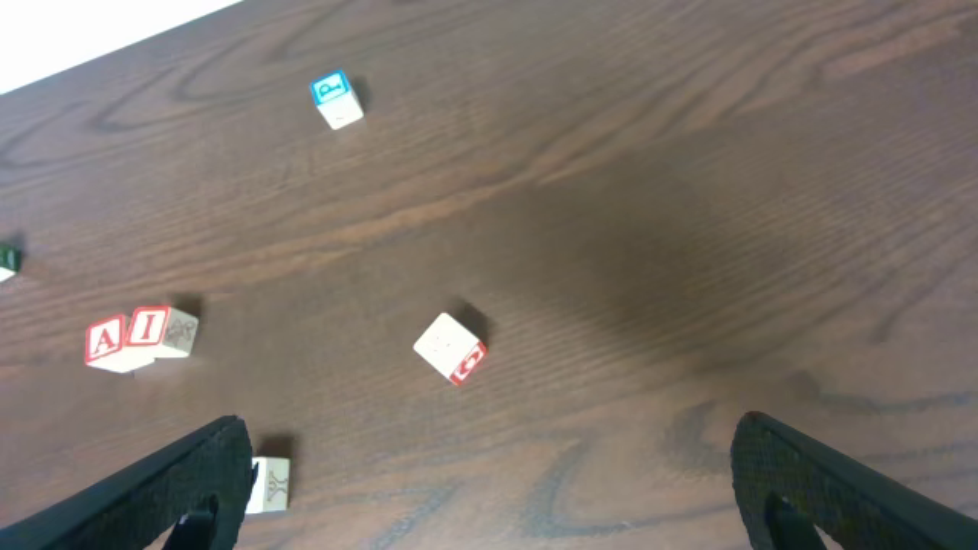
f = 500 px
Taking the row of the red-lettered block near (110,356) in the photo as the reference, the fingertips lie below it.
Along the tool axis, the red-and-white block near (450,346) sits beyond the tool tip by 18 centimeters.
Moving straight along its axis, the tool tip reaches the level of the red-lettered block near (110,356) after 22 centimeters.
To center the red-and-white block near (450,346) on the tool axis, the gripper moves 2 centimeters left and 9 centimeters down.
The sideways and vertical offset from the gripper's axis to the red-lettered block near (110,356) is 27 centimeters left and 13 centimeters down.
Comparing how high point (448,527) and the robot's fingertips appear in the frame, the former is lower.
